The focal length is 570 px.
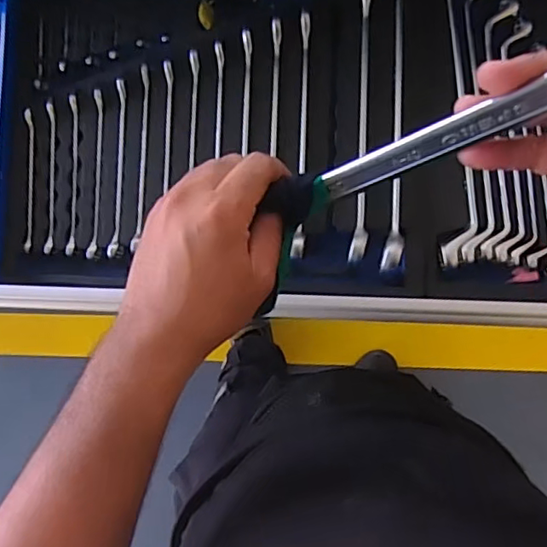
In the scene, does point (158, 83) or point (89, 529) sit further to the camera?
point (158, 83)

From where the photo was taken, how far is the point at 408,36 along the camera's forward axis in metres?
0.574

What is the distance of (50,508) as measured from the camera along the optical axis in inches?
11.39

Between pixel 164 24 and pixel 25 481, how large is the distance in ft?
1.566

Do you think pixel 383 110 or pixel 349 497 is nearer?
pixel 349 497

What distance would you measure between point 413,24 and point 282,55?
0.133 metres

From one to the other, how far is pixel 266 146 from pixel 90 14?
9.29 inches

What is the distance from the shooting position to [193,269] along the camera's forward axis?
30.5 cm

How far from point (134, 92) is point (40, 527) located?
17.03 inches

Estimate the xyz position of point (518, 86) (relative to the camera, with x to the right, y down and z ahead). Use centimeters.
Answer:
(11.0, -8.4, 26.2)

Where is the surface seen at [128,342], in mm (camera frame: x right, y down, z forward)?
(-80, 38, 311)

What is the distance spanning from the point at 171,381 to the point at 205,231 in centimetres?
8.5

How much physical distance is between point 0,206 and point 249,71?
0.289 meters

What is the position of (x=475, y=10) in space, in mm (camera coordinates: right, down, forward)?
(197, -257, 567)

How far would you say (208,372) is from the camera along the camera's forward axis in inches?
46.90

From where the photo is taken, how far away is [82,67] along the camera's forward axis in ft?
1.968

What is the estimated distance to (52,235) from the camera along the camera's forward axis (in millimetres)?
586

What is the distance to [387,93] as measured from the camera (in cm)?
56.4

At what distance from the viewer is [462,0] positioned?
22.33 inches

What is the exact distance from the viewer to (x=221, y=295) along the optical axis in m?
0.314

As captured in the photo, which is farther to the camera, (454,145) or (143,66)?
(143,66)
